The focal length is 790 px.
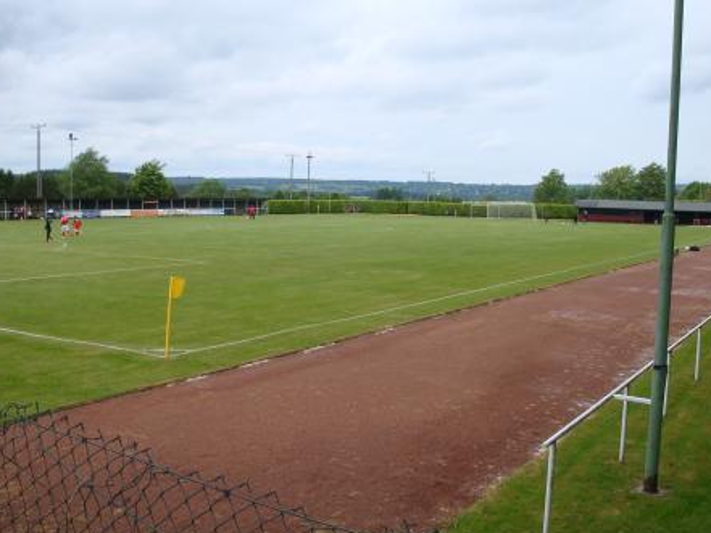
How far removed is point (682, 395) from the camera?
43.8 feet

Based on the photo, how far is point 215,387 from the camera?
13.6m

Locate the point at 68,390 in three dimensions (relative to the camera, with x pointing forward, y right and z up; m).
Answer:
(13.19, -4.83, -2.09)

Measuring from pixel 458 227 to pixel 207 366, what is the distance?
59240 mm

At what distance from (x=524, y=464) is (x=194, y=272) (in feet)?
75.3

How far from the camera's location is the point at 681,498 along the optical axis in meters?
8.87

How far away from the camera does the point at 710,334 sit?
19.2 meters

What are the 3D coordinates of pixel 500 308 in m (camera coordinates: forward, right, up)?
(23.42, 4.27, -1.24)

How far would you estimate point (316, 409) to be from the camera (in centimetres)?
1232

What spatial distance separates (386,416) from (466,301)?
1288 cm

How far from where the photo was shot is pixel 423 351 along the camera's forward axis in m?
16.9

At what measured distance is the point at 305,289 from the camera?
87.6ft

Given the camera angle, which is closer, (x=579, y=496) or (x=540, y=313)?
(x=579, y=496)

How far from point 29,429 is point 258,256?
89.9 feet

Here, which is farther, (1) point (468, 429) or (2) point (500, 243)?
(2) point (500, 243)

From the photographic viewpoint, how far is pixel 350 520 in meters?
8.31

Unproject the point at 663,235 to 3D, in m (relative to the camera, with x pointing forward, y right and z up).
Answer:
(8.82, 3.39, 0.33)

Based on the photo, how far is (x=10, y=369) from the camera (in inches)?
576

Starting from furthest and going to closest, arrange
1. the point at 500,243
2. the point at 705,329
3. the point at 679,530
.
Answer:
the point at 500,243 > the point at 705,329 > the point at 679,530

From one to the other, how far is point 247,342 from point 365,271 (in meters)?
15.6

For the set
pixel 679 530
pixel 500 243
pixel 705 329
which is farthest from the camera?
pixel 500 243

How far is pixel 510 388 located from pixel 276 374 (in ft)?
13.9

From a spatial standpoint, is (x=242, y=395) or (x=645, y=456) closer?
(x=645, y=456)
